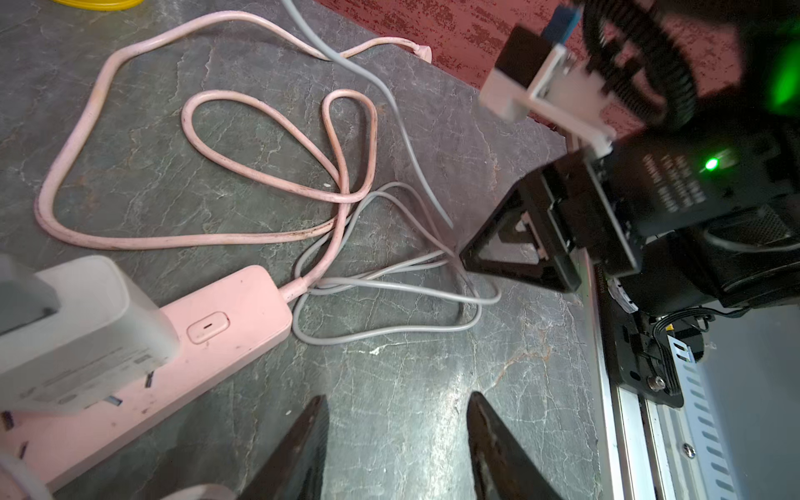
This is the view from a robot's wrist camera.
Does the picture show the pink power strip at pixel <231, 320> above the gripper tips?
Yes.
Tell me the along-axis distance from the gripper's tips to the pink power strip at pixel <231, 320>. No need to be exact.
6 centimeters.
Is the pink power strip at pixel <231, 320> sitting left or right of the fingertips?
Left.
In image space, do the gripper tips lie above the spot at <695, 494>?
Yes.
